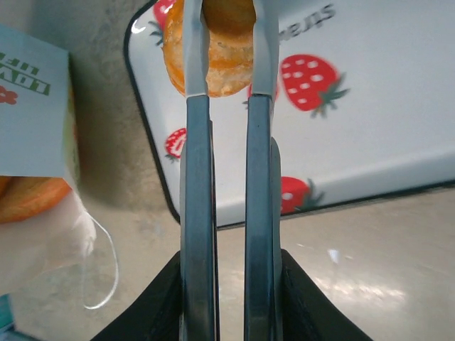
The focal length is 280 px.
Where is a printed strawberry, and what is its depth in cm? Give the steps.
Position in the image: (311, 82)
Edges: (295, 105), (325, 61)
Span in the image = √((325 − 295)² + (105 − 61)²) = 53 px
Physical span ≈ 4.5 cm
Depth = focal length × physical span ÷ span in the image = 280 × 4.5 ÷ 53 = 23.8 cm
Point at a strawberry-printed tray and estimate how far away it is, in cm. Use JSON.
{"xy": [364, 118], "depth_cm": 23.2}
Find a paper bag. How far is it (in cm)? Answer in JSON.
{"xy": [38, 145], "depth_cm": 25.9}
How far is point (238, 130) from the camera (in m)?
0.292
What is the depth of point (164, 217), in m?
0.366
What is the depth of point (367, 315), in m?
0.255
